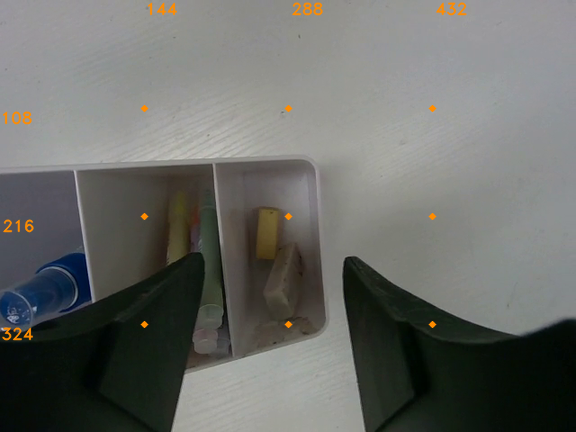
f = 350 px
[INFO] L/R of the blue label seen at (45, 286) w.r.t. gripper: left
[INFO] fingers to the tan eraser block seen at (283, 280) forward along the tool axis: 2cm
